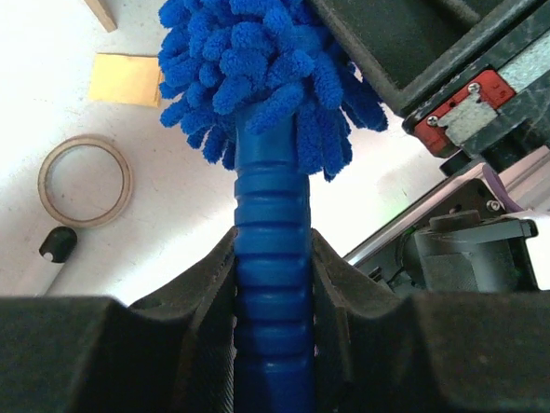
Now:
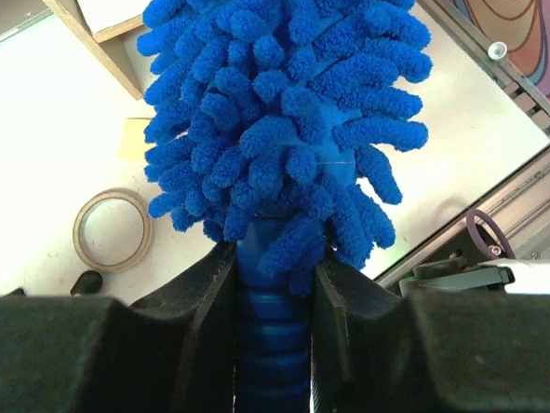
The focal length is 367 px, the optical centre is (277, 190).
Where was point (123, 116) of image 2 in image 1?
[93, 50]
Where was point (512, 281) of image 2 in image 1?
[535, 234]
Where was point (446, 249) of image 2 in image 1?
[446, 204]
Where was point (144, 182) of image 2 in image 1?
[121, 127]
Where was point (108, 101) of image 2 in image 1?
[73, 31]
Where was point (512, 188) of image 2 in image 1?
hidden
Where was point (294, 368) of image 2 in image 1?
moved
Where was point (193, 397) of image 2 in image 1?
on the gripper
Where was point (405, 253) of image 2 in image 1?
[405, 207]
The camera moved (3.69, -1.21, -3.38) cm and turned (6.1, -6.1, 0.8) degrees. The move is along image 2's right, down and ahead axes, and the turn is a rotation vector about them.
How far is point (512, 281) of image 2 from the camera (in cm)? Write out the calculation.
Match in image 1: (535, 234)
Lens distortion: small
Corrected for the turn = (535, 234) rotated by (-6.1, 6.1, -0.8) degrees = (605, 276)
Disparity in x = 605 - 512 = 93 px
Pixels from centre = 605 - 277 = 328 px
Depth = (focal length × move right - pixels from centre × move ahead) / disparity = (367 × 3.69 - 328 × (-3.38)) / 93 = (1354.23 - (-1108.64)) / 93 = 2462.87 / 93 = 26.5 cm
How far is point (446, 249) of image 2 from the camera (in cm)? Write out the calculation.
Match in image 1: (446, 204)
Lens distortion: small
Corrected for the turn = (446, 204) rotated by (-6.1, 6.1, -0.8) degrees = (498, 243)
Disparity in x = 498 - 446 = 52 px
Pixels from centre = 498 - 277 = 221 px
Depth = (focal length × move right - pixels from centre × move ahead) / disparity = (367 × 3.69 - 221 × (-3.38)) / 52 = (1354.23 - (-746.98)) / 52 = 2101.21 / 52 = 40.4 cm
